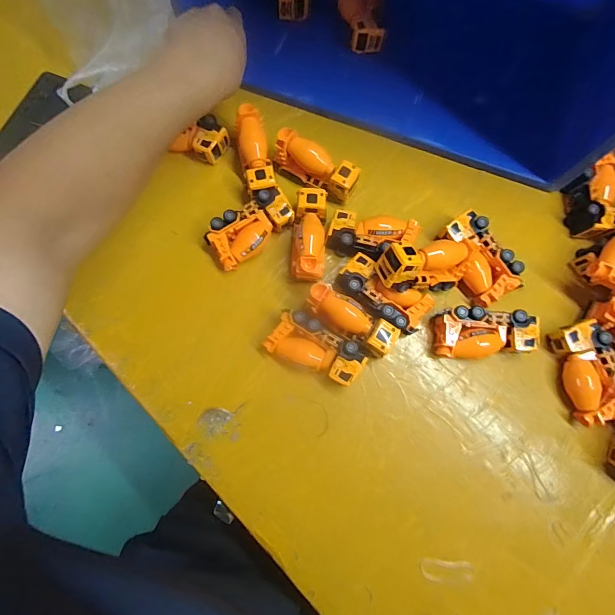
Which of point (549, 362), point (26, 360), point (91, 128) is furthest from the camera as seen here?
point (549, 362)

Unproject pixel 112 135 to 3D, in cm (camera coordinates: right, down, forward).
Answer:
(-15.5, -13.6, 28.8)

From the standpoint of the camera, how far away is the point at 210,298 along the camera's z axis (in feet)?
1.450

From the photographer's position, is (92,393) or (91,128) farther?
(92,393)

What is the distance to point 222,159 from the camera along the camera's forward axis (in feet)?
1.551

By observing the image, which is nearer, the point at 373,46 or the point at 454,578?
the point at 454,578

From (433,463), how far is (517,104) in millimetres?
458

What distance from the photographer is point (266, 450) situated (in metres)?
0.408

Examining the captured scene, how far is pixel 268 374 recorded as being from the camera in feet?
1.382

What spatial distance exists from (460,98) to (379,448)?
459mm

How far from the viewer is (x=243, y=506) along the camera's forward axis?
399mm

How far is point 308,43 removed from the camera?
498mm

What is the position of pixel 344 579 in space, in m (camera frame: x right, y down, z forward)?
(0.036, 0.270, 0.387)

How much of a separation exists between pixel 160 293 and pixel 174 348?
0.068 meters

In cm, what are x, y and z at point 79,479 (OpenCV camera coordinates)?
(-62.4, 46.9, 102.9)

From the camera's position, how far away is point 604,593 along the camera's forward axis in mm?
393

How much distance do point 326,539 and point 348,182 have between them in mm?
381

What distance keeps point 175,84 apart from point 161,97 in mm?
20

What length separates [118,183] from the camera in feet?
0.986

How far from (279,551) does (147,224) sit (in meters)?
0.392

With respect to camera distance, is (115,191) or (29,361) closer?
(29,361)

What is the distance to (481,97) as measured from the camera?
49.9 cm

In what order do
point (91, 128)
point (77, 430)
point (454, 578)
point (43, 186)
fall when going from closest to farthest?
1. point (43, 186)
2. point (91, 128)
3. point (454, 578)
4. point (77, 430)
